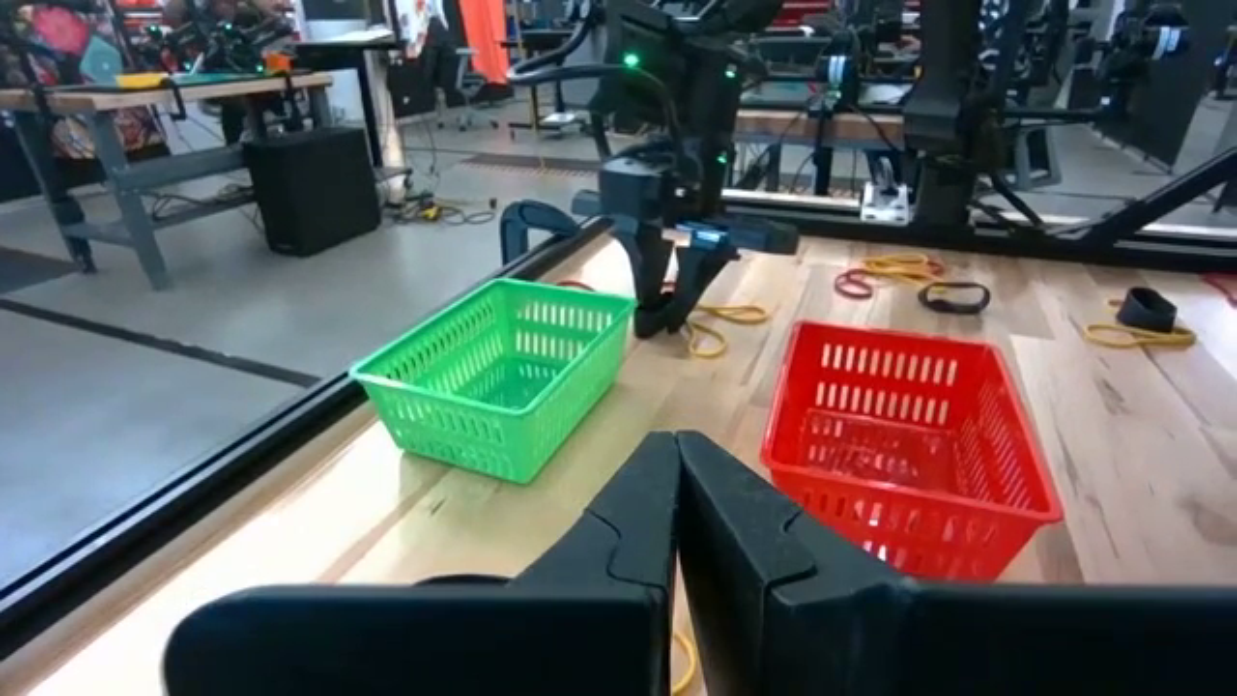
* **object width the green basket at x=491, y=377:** 16.8 cm
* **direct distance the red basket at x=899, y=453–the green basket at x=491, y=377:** 26.5 cm
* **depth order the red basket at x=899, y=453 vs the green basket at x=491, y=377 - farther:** the green basket
